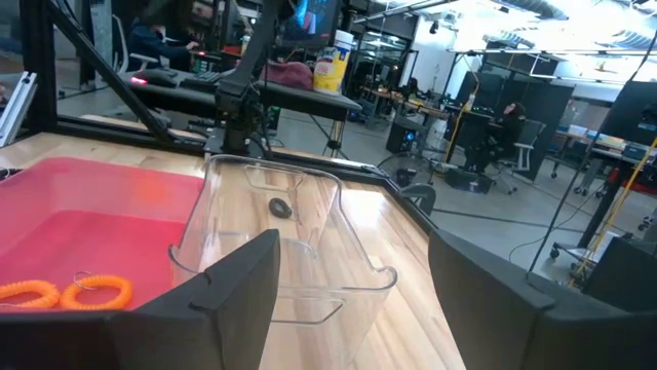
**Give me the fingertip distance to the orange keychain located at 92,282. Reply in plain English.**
The fingertips are 307 mm from the orange keychain located at 92,282.

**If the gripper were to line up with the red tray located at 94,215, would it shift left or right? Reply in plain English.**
Left, I think.

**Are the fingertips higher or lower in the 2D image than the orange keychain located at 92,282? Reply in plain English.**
The fingertips are higher in the 2D image.

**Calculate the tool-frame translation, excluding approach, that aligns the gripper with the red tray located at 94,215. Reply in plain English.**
Aligning the claw with the red tray located at 94,215 in the gripper frame takes 302 mm left and 124 mm down.

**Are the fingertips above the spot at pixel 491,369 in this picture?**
Yes.

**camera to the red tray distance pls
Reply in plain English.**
416 mm, roughly.

